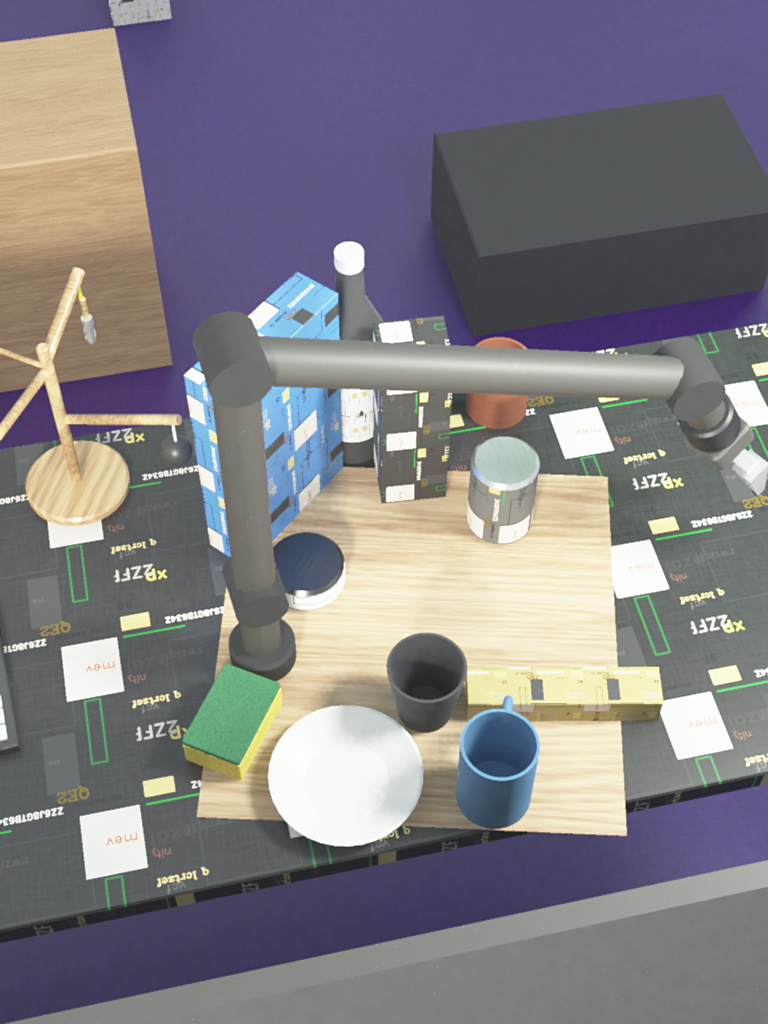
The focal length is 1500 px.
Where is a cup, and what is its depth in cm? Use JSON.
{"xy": [426, 679], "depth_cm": 156.7}
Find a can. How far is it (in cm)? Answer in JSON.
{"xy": [502, 490], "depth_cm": 160.1}
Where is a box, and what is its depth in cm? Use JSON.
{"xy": [567, 693], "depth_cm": 153.2}
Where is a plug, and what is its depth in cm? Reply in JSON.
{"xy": [87, 322], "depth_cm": 162.6}
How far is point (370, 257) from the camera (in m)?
3.202
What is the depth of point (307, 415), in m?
1.604
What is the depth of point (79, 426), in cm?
292.2
